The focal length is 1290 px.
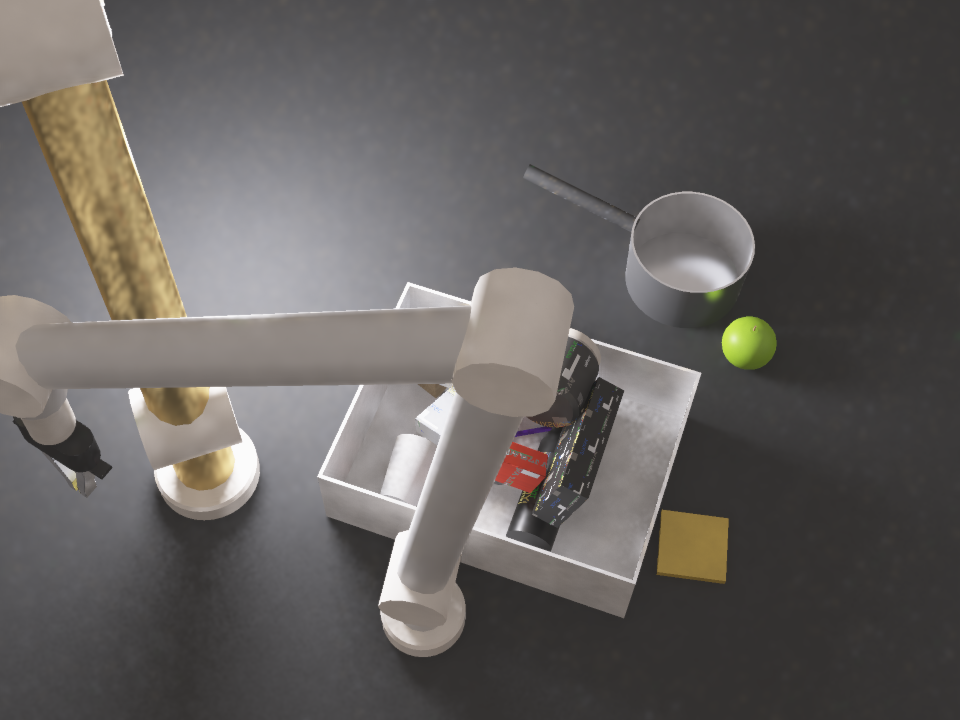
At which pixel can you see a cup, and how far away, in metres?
(408,468), 1.623 metres

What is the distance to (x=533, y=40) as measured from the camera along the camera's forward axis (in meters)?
2.078

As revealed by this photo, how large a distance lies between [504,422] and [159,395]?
556 millimetres

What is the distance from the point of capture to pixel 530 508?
5.250ft

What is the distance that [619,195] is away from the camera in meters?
1.923

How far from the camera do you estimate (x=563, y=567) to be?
1.524 metres

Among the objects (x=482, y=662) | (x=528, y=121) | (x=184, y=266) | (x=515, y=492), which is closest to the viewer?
(x=482, y=662)

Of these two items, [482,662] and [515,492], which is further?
[515,492]

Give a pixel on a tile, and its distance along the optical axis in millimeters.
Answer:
(693, 546), 1633 millimeters

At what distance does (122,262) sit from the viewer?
50.28 inches

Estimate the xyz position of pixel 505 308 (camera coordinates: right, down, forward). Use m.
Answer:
(0.019, -0.038, 0.955)

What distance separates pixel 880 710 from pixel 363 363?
2.904ft

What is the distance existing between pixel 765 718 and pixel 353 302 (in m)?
0.783

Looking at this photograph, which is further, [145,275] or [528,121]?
[528,121]

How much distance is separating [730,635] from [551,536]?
25.1cm

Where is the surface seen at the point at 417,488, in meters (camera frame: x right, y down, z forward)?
(-0.079, 0.162, 1.622)

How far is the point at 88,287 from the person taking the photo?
1.829 m

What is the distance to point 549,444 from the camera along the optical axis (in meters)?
1.648

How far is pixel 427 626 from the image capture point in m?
1.483
